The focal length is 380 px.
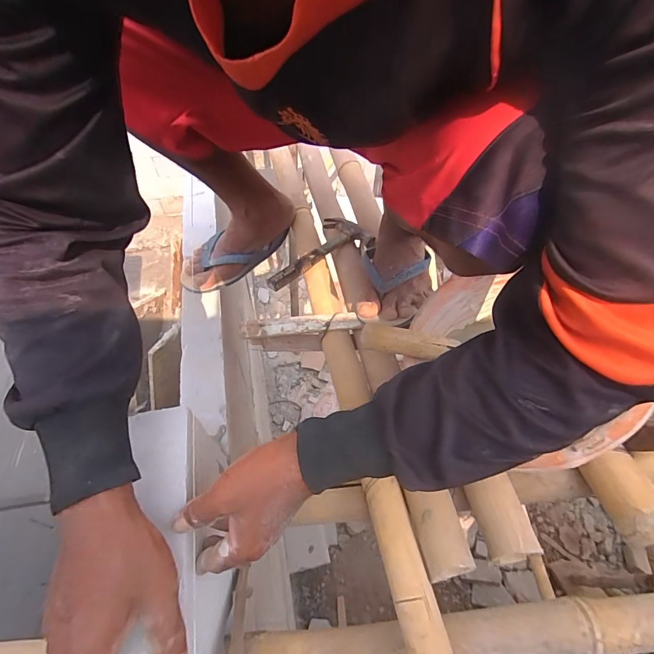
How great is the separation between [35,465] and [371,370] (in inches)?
73.10

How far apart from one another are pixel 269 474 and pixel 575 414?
213 mm

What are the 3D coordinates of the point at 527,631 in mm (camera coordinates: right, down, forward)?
(234, 355, 444)

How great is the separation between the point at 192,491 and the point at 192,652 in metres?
0.116

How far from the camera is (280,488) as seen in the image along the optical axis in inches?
11.45

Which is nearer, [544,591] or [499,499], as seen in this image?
[499,499]

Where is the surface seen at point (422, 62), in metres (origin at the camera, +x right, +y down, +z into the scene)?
(0.049, -0.135, 0.195)

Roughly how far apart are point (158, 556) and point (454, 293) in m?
0.426

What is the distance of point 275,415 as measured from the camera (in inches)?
98.77

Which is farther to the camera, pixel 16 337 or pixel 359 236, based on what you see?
pixel 359 236

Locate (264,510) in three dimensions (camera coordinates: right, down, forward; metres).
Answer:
(-0.048, 0.141, 0.292)

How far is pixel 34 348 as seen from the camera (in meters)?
0.281

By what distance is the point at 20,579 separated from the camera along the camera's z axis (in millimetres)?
1508

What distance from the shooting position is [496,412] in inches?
9.83

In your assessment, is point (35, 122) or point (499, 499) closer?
point (35, 122)

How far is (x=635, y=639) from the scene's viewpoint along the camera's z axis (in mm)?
443

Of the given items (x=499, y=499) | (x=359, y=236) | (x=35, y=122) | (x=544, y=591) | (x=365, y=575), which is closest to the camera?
(x=35, y=122)

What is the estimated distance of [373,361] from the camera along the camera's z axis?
56.0 cm

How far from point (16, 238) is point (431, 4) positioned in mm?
305

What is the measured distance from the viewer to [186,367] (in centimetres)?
64.7

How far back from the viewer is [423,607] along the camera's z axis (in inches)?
14.88

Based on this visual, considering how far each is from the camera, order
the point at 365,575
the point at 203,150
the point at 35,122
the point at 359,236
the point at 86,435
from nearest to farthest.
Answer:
1. the point at 35,122
2. the point at 86,435
3. the point at 203,150
4. the point at 359,236
5. the point at 365,575

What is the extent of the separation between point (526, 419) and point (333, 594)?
2087mm
